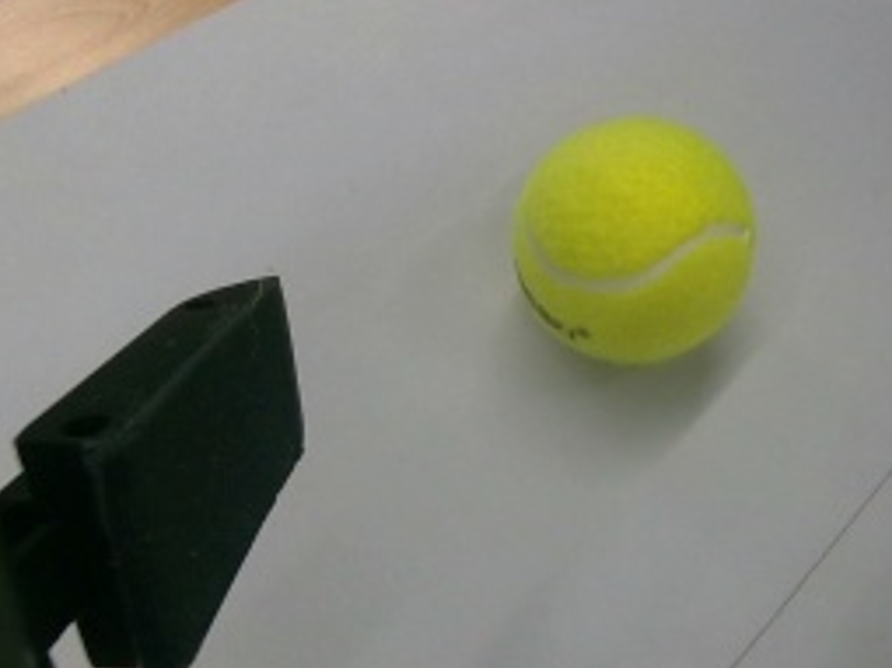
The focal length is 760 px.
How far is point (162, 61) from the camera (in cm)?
28.5
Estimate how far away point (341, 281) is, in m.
0.24
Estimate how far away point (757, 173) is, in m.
0.27
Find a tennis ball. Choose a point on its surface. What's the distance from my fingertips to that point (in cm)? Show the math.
Where the fingertips would meet: pixel (596, 352), depth ≈ 10.8 cm
Tennis ball: pixel (631, 229), depth ≈ 18.0 cm
Forward = object depth - fingertip depth = 18.0 - 10.8 = 7.2 cm
Right of the fingertips ≈ 1.1 cm
Down from the fingertips ≈ -3.2 cm
Total distance = √(forward² + right² + down²) = √(7.2² + 1.1² + (-3.2)²) = 8.0 cm
